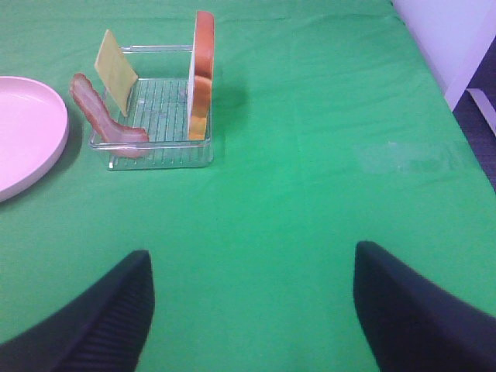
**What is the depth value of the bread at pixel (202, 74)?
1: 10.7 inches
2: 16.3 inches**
2: 16.3 inches

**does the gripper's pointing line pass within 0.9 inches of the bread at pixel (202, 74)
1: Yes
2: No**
2: No

